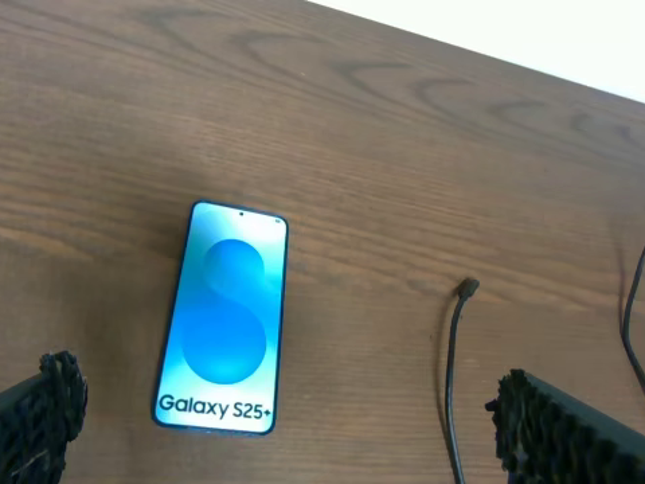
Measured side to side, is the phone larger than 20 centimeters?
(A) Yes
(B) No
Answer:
(B) No
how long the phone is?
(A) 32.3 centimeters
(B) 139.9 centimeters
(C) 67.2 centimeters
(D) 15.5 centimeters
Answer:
(D) 15.5 centimeters
